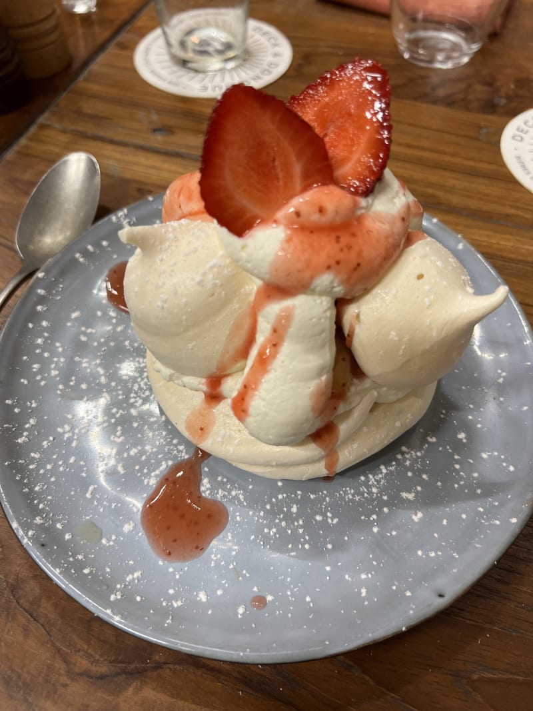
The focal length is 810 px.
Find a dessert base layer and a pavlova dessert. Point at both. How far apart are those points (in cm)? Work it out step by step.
Dessert base layer: at (300, 455), depth ~ 27.4 cm
Pavlova dessert: at (296, 284), depth ~ 23.9 cm
Difference across the image ~ 5.5 cm
Depth difference = 27.4 - 23.9 = 3.5 cm
Distance = sqrt(difference across the image**2 + depth difference**2) = sqrt(5.5**2 + 3.5**2) = 6.5 cm
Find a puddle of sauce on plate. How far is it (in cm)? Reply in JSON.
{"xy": [182, 512], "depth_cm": 27.9}
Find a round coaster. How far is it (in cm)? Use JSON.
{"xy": [214, 83], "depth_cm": 46.6}
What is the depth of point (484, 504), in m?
0.273
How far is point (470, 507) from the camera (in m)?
0.274
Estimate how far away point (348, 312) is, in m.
0.249
